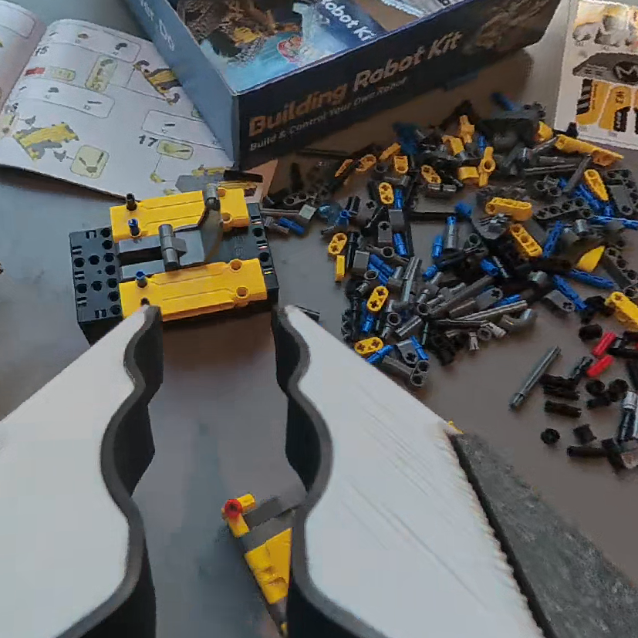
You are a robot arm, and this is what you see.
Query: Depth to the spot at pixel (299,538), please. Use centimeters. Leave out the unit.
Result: 7.7
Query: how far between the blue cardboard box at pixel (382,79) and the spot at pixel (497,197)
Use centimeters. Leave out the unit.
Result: 9.6
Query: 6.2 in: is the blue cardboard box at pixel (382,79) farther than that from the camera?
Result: Yes.
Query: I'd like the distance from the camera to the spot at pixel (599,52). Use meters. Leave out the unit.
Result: 0.463
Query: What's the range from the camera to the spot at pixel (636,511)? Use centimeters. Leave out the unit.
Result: 31.3
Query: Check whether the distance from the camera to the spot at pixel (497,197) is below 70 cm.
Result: Yes.
